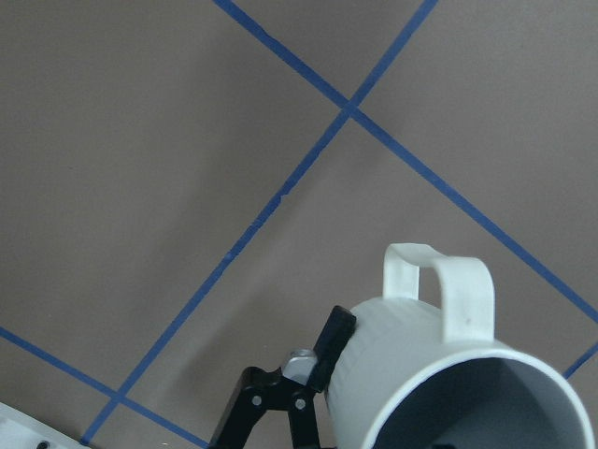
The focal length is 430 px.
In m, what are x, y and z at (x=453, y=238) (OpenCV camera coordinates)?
(0.155, 0.012, 0.439)

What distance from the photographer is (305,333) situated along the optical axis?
463 millimetres

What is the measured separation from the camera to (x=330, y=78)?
386 mm

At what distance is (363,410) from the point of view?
0.545 ft

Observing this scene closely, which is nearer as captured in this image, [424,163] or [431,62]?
[431,62]

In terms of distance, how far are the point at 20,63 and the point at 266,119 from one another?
0.215 m

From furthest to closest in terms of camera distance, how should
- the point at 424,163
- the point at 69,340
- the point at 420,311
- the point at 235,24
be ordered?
the point at 69,340 → the point at 424,163 → the point at 235,24 → the point at 420,311

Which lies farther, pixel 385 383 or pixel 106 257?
pixel 106 257

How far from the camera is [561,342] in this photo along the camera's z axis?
1.586ft

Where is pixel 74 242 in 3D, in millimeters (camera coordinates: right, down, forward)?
(-217, 15, 419)

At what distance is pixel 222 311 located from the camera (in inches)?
17.71

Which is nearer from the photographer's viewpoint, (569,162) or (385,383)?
(385,383)

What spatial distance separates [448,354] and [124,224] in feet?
1.124

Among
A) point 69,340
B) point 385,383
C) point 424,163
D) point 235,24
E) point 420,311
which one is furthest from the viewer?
point 69,340

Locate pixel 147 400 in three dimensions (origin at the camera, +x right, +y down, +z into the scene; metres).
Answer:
(-0.168, 0.191, 0.478)

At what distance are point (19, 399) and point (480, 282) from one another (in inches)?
19.99

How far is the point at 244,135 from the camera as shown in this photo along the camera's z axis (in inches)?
15.63

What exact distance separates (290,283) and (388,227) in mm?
114

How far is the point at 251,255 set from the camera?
1.419 ft

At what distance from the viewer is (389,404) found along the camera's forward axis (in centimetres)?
15.5

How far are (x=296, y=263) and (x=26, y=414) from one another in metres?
0.345

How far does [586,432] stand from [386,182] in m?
0.276

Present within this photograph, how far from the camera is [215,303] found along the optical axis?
1.465 feet
